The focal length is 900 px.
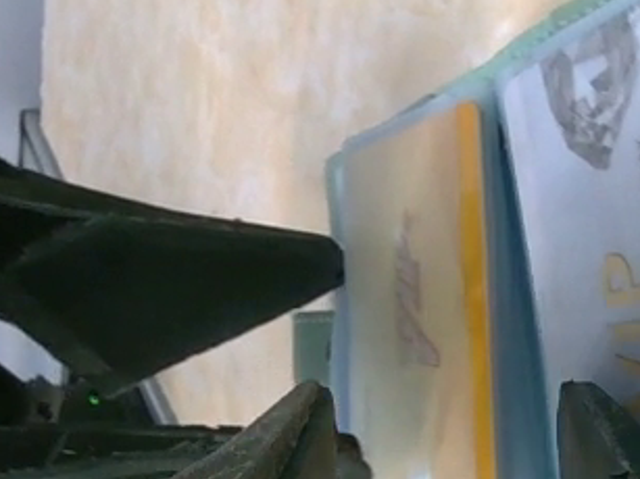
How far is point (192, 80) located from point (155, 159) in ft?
0.188

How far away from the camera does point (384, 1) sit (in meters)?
0.218

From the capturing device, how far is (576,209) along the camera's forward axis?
14.3 cm

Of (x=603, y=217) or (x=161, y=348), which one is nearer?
(x=603, y=217)

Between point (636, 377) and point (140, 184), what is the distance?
32.0cm

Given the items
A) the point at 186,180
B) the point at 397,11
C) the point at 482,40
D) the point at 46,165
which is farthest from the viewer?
the point at 46,165

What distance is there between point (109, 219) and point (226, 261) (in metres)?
0.027

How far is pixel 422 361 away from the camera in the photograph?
0.183 metres

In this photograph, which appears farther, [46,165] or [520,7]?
[46,165]

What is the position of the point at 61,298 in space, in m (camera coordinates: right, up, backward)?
(-0.059, -0.014, -0.224)

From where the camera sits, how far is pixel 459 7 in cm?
19.1

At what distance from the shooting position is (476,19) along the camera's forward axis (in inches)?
7.30

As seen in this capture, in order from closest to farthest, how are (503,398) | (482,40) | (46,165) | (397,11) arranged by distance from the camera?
(503,398)
(482,40)
(397,11)
(46,165)

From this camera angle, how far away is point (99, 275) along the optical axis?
220 millimetres

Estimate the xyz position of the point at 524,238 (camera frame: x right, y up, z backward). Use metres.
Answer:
(0.038, 0.000, -0.163)

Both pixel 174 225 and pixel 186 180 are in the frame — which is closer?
pixel 174 225

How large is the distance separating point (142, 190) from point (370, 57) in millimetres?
212

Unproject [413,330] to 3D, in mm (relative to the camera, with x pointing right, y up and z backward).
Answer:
(20, -19, -186)

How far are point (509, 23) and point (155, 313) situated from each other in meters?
0.110

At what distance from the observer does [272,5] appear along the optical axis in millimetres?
281

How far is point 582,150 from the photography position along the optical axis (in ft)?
0.464

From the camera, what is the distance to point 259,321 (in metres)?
0.231

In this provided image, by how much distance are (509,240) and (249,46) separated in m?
0.159
